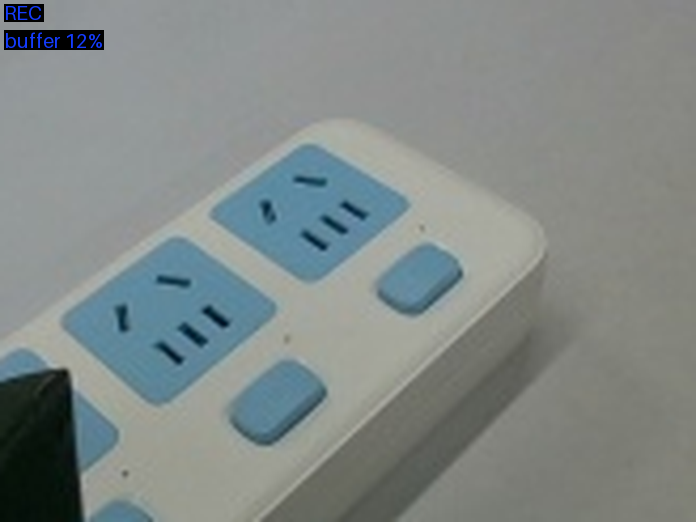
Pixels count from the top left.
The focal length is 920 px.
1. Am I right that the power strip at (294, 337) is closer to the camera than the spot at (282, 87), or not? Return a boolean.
True
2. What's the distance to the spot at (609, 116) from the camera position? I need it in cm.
Somewhere near 28.2 centimeters.
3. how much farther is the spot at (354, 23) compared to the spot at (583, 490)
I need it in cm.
I'd say 12.5 centimeters.
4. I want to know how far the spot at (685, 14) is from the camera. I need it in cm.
Around 31.8 centimeters.
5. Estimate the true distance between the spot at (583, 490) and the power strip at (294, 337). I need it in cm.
7.1 centimeters
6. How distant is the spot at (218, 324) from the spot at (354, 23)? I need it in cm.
Best guess: 16.0 centimeters.
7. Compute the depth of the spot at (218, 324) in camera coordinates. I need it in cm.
Maybe 19.3 centimeters.
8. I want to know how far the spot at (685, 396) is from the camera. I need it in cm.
I'd estimate 21.1 centimeters.
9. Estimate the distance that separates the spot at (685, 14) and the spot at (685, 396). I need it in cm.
Estimated: 15.9 centimeters.
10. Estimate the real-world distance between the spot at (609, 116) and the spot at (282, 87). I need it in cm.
About 10.1 centimeters, straight-line.
